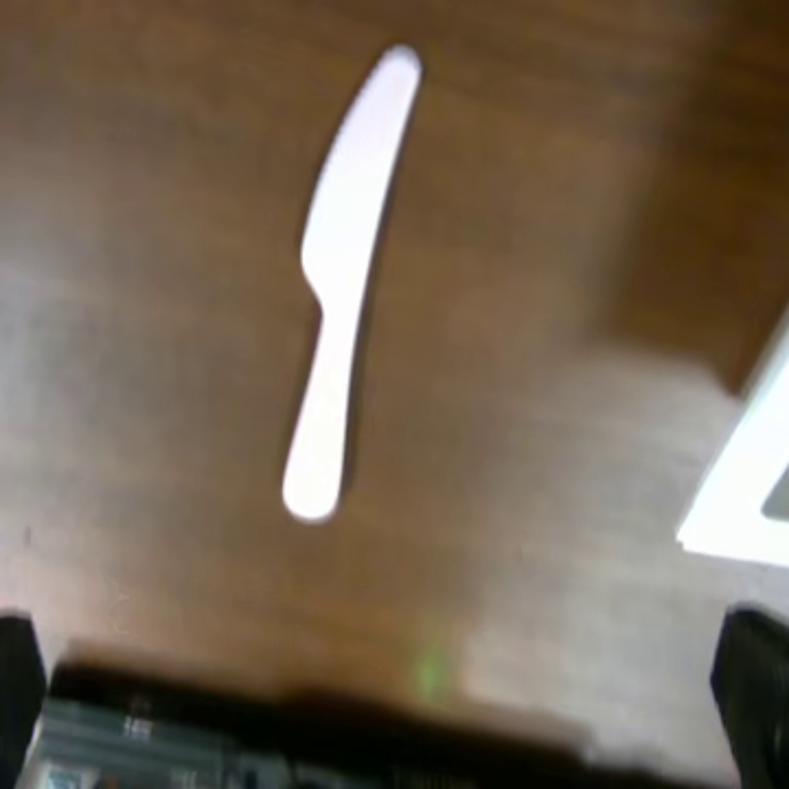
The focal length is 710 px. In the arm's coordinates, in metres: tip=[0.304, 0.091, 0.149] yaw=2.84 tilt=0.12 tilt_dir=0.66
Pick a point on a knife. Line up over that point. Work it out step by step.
Knife: at (353, 178)
Spot straight below the gripper: (415, 244)
Offset right in the image ≈ -0.019 m
Offset up in the image ≈ 0.021 m
Image right, in the arm's axes = (cos(yaw), sin(yaw)) = (cos(2.84), sin(2.84)) = (-0.955, 0.297)
Image up, in the arm's axes = (-sin(yaw), cos(yaw)) = (-0.297, -0.955)
Move = offset right × image right + offset up × image up = -0.019 × (-0.955, 0.297) + 0.021 × (-0.297, -0.955) = (0.012, -0.026) m
New position = tip + move = (0.304, 0.091) + (0.012, -0.026) = (0.316, 0.065) m
Distance to move = √(0.012² + (-0.026)²) = 0.029 m
Lined up to begin with (within 0.02 m)? 0.029 ≥ 0.02, so no
